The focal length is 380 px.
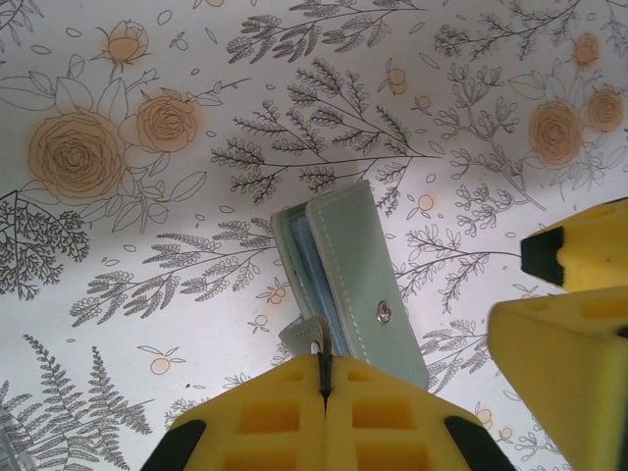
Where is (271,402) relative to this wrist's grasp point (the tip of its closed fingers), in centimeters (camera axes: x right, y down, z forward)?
(-1.0, -0.3, -2.3)

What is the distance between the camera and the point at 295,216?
0.441 feet

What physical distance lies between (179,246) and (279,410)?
0.128 m

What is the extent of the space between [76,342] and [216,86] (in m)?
0.136

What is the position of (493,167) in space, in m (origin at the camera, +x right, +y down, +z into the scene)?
(0.102, -0.040, 0.220)

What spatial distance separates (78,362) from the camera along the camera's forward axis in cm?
17.3

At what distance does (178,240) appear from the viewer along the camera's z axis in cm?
18.2

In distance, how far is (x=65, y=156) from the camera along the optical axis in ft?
0.555

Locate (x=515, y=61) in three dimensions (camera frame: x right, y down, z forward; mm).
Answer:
(116, -102, 221)

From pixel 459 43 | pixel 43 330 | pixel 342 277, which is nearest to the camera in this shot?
pixel 342 277

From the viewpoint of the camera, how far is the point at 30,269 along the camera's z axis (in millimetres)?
168

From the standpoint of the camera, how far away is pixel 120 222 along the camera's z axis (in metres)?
0.175

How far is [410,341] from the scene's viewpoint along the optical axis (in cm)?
17.5

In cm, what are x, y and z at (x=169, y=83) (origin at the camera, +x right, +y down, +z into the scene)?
(-6.9, -7.1, 17.8)

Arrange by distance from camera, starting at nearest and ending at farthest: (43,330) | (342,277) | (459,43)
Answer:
(342,277) < (43,330) < (459,43)

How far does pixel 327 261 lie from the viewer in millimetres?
130

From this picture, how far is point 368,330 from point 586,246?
0.278 feet

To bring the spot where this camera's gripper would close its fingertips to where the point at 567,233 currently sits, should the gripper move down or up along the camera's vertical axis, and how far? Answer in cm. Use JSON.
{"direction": "up", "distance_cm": 3.5}

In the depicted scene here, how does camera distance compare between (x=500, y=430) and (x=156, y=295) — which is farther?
(x=500, y=430)

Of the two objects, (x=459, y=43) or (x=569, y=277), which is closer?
(x=569, y=277)

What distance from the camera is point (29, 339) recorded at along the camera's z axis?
16.9 centimetres

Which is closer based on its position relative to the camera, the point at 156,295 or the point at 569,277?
the point at 569,277

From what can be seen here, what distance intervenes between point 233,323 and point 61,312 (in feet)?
0.252

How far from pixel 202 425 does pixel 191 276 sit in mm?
129

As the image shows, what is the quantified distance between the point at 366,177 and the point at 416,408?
0.149 meters

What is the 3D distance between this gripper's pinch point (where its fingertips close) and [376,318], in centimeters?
5.9

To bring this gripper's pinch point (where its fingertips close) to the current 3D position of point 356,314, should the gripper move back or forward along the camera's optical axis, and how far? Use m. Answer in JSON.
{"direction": "forward", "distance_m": 0.042}
